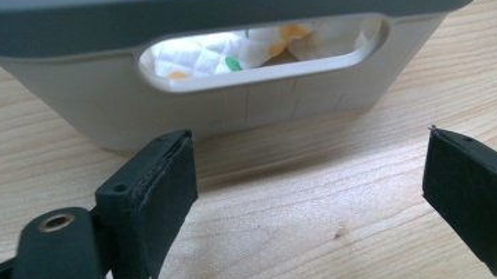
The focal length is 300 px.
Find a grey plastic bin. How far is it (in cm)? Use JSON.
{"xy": [68, 40], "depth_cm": 7.6}
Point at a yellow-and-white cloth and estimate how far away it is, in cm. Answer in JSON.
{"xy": [213, 54], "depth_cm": 15.3}
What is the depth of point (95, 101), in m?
0.10
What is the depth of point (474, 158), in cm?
7.6
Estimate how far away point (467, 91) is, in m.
0.19
